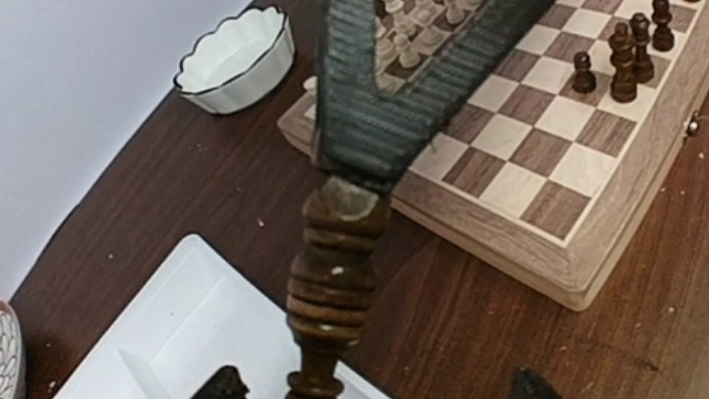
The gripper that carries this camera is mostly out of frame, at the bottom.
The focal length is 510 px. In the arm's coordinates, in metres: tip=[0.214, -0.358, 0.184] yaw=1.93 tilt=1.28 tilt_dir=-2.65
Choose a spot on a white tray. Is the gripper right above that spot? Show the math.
White tray: at (198, 319)
Going straight down, the gripper lands: below the picture
Offset right in the picture ≈ -0.208 m
Offset up in the picture ≈ 0.123 m
Picture right, in the arm's axes = (cos(yaw), sin(yaw)) = (cos(1.93), sin(1.93)) = (-0.352, 0.936)
Picture up, in the arm's axes = (-sin(yaw), cos(yaw)) = (-0.936, -0.352)
Move = offset right × picture right + offset up × picture up = -0.208 × (-0.352, 0.936) + 0.123 × (-0.936, -0.352) = (-0.042, -0.238) m
Goal = tip + move = (0.214, -0.358) + (-0.042, -0.238) = (0.172, -0.596) m
Distance to move = √((-0.042)² + (-0.238)²) = 0.242 m
Lined up (within 0.02 m)? 0.242 ≥ 0.02, so no
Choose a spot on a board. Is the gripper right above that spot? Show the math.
Board: at (541, 177)
Going straight down, the gripper lands: below the picture
Offset right in the picture ≈ 0.045 m
Offset up in the picture ≈ 0.160 m
Picture right, in the arm's axes = (cos(yaw), sin(yaw)) = (cos(1.93), sin(1.93)) = (-0.352, 0.936)
Picture up, in the arm's axes = (-sin(yaw), cos(yaw)) = (-0.936, -0.352)
Move = offset right × picture right + offset up × picture up = 0.045 × (-0.352, 0.936) + 0.160 × (-0.936, -0.352) = (-0.166, -0.014) m
Goal = tip + move = (0.214, -0.358) + (-0.166, -0.014) = (0.048, -0.372) m
Distance to move = √((-0.166)² + (-0.014)²) = 0.167 m
Lined up (within 0.02 m)? 0.167 ≥ 0.02, so no
